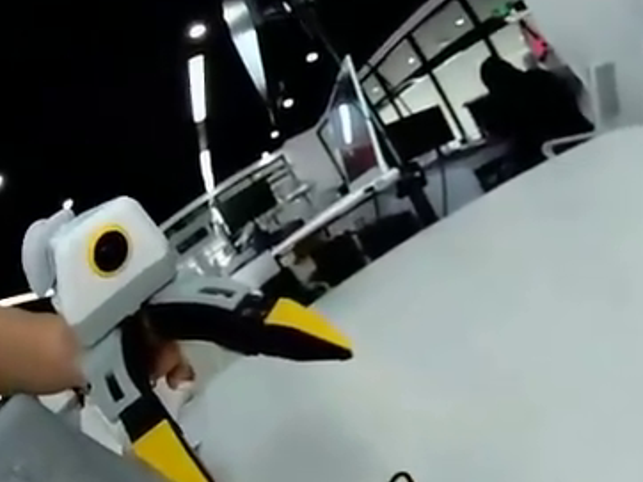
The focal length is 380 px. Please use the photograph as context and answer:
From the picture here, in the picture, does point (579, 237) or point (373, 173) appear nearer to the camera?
point (579, 237)

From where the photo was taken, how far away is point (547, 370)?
16.7 centimetres

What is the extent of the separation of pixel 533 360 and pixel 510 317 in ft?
0.202

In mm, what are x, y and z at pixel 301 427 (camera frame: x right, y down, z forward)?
(-20, 139, 261)

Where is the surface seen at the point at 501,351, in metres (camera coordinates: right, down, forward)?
(0.113, 0.067, 0.209)

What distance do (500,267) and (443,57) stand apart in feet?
12.205

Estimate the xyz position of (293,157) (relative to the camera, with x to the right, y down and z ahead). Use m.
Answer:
(-0.398, -1.119, 4.961)

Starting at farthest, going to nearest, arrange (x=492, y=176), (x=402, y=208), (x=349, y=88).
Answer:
(x=402, y=208) → (x=492, y=176) → (x=349, y=88)

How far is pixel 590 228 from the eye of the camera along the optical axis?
0.999ft

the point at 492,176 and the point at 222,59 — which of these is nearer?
the point at 492,176

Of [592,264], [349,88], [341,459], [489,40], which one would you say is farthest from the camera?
[489,40]

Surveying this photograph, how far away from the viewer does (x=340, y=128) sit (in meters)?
0.874

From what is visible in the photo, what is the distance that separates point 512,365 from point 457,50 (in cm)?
376.8

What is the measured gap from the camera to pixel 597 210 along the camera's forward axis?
1.112ft

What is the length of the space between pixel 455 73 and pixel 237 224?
2.522 metres

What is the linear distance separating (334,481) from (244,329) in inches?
3.93

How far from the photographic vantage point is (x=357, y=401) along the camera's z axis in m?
0.251

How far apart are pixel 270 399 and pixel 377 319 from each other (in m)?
0.137

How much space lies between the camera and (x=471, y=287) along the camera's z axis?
330 millimetres

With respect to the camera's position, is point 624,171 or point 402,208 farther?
point 402,208

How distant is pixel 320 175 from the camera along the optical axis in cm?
492.9

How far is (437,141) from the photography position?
2.472 metres

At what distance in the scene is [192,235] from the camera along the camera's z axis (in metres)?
4.648
